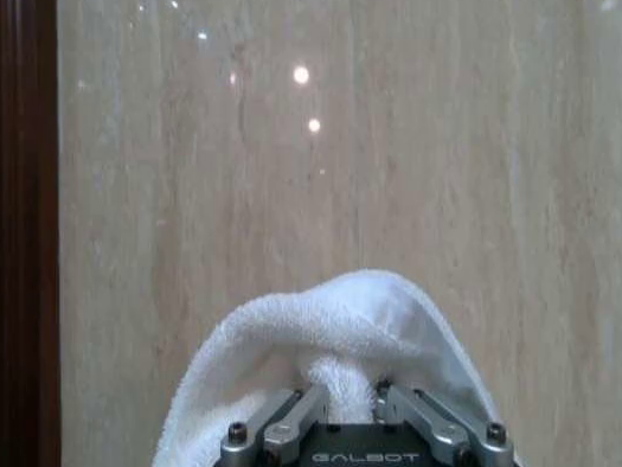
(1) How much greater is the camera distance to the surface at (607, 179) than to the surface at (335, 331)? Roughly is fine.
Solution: 121 mm.
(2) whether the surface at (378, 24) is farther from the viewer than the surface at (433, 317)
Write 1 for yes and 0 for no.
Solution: 1
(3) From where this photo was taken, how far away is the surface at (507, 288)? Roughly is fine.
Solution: It's 294 mm away.
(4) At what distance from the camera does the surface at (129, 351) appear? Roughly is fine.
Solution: Maybe 312 mm.
